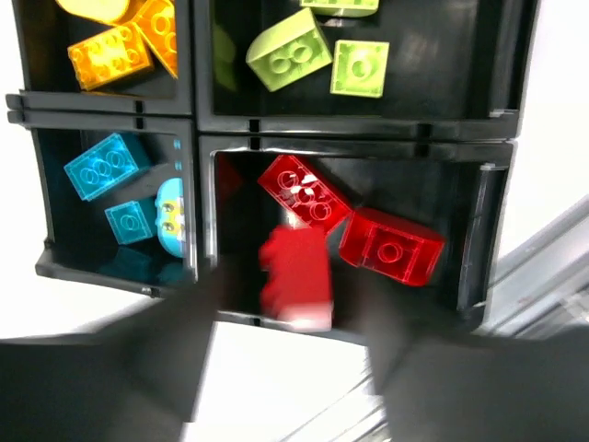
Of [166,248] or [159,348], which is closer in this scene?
[159,348]

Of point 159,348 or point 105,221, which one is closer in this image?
point 159,348

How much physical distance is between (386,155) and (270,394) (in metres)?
0.262

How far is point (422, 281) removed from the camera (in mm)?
231

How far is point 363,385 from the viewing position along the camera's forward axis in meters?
0.071

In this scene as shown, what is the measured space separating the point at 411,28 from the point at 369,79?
0.155 feet

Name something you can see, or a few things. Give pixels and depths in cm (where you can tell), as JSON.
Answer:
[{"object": "tray", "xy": [195, 124], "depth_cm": 20.7}, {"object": "blurry red brick", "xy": [296, 281]}, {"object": "red box", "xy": [460, 203], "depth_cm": 23.5}]

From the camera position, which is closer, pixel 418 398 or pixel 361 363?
pixel 418 398

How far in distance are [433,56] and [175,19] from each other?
16.0cm

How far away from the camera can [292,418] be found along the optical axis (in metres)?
0.340

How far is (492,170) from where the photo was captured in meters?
0.207

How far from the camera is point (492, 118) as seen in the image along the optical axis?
0.645 ft

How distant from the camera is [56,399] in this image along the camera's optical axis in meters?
0.040

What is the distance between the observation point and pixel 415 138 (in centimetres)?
17.7

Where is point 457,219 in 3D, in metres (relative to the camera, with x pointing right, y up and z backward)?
(0.103, -0.001, -0.239)

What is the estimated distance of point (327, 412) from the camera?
33.1cm

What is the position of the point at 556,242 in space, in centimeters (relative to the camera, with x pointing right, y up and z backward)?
(17.9, -1.7, -25.2)

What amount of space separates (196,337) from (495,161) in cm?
18.7
